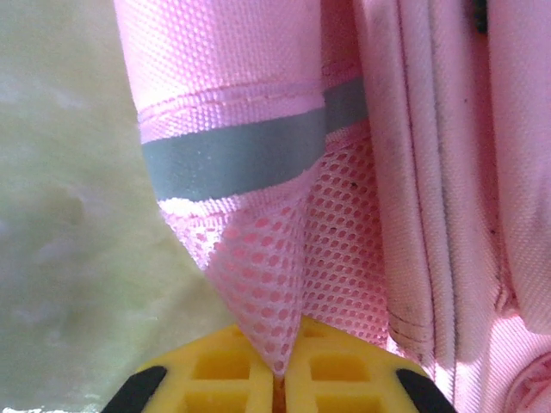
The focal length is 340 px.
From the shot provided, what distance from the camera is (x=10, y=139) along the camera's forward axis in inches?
2.93

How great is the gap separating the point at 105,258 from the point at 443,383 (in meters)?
0.09

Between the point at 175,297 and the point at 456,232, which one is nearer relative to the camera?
the point at 456,232

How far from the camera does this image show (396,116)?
6.9cm

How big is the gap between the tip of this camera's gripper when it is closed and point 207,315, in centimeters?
2.4

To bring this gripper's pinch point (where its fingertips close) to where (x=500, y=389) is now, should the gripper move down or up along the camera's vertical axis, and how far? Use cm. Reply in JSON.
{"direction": "down", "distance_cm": 2.7}

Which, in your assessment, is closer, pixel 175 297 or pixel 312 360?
pixel 312 360

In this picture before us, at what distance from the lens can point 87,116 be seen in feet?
0.27

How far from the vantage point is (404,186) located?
0.07 m

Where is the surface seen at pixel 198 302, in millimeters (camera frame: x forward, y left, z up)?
(102, 23, -29)

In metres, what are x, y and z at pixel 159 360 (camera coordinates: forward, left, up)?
(0.066, 0.023, -0.030)

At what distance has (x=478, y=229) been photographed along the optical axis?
75 mm

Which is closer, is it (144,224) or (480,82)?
(480,82)

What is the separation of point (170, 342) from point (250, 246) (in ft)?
0.20

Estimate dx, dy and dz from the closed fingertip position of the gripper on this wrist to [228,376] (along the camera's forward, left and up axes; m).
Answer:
(-0.025, 0.011, -0.006)

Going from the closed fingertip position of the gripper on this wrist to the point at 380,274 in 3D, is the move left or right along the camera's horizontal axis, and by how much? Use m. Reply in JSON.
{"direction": "right", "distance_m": 0.027}

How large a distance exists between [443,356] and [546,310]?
0.02 meters

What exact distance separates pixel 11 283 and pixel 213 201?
0.06m

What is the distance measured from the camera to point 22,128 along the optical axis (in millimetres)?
75

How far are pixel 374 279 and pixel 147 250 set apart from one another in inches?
2.45

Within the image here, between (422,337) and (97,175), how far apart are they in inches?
3.47

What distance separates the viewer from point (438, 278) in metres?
0.07

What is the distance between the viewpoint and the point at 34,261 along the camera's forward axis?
8.0 centimetres

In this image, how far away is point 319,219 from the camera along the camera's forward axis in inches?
3.27

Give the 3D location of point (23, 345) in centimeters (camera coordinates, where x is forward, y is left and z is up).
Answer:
(8.1, 6.1, -3.4)
